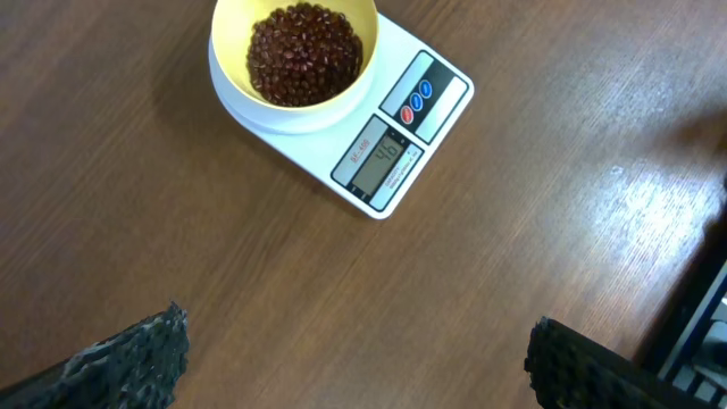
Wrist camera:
Please give the three-axis offset from the jaws to the bowl located at (303,123).
1. left by 0.047 metres; up by 0.002 metres; forward by 0.218 metres
2. right by 0.047 metres; up by 0.002 metres; forward by 0.218 metres
1.

What's the forward offset of the display located at (387,152) from the fingertips along the tool axis?
1. 0.372 metres
2. 0.237 metres
2.

The gripper must shift which way to line up with the display located at (387,152), left or right?
1. right
2. left
1.

